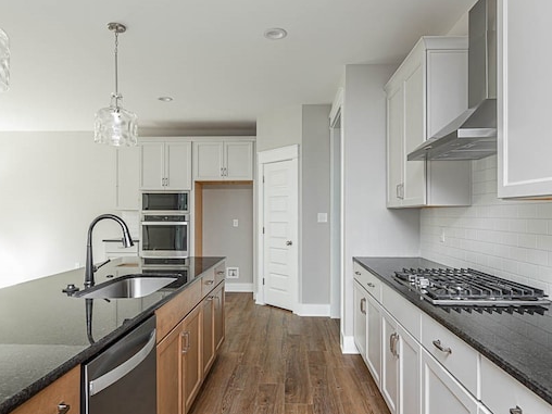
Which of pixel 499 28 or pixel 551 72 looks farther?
pixel 499 28

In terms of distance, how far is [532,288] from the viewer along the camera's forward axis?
1.91 metres

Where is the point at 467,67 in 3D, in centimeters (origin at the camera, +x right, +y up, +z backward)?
(122, 88, -245)

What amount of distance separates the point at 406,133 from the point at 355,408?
6.46ft

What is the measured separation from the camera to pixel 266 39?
313cm

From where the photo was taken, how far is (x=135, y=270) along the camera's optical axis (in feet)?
8.59

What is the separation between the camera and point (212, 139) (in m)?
5.94

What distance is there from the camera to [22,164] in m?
6.54

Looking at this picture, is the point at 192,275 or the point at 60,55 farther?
the point at 60,55

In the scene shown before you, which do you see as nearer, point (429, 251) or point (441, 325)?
point (441, 325)

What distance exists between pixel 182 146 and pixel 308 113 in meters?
2.14

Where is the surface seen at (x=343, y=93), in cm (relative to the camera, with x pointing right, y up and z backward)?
(63, 106, -361)

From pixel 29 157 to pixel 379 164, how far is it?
5981 millimetres

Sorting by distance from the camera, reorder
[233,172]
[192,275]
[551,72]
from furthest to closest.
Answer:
[233,172] > [192,275] > [551,72]

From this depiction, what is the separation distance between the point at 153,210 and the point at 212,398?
147 inches

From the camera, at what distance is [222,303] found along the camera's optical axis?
3.33m

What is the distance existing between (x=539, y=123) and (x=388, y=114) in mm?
2208

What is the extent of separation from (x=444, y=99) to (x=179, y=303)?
2.07m

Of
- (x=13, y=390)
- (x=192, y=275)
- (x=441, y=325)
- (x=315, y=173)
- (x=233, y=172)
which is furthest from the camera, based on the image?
(x=233, y=172)

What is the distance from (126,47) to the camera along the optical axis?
3.27 metres

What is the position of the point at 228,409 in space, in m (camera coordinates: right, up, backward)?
(-0.31, -1.33, -2.52)

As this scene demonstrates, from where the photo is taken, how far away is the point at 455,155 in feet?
7.74

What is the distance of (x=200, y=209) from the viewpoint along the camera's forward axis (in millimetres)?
6329
